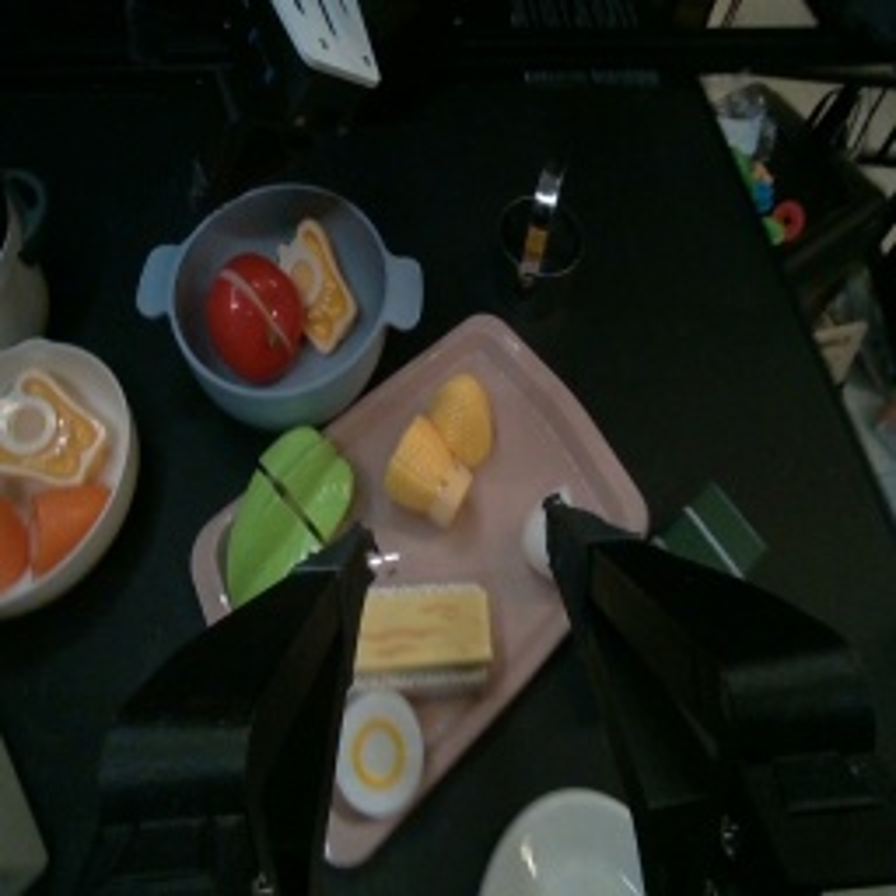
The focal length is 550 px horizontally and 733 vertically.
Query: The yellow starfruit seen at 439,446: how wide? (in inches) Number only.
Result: 1.7
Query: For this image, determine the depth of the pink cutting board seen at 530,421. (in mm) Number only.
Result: 359
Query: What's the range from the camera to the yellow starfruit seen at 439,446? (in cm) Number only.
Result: 31.5
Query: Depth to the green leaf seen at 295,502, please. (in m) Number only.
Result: 0.287
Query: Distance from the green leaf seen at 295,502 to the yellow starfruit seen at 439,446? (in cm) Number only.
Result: 8.3
